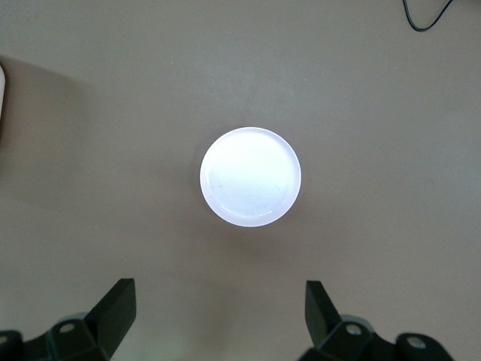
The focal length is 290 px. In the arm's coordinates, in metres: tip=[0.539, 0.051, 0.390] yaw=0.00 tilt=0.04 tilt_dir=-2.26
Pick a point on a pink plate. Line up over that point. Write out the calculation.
Pink plate: pixel (251, 177)
Going straight down, the gripper lands at: (240, 182)
Offset right in the picture ≈ 0.021 m
Offset up in the picture ≈ 0.011 m
Picture right, in the arm's axes = (cos(yaw), sin(yaw)) = (cos(0.00), sin(0.00)) = (1.000, 0.000)
Picture up, in the arm's axes = (-sin(yaw), cos(yaw)) = (0.000, 1.000)
Move = offset right × picture right + offset up × picture up = 0.021 × (1.000, 0.000) + 0.011 × (0.000, 1.000) = (0.021, 0.011) m
Goal = tip + move = (0.539, 0.051) + (0.021, 0.011) = (0.560, 0.062) m
Length of the move = √(0.021² + 0.011²) = 0.024 m
Lined up already (within 0.02 m)? 0.024 ≥ 0.02, so no
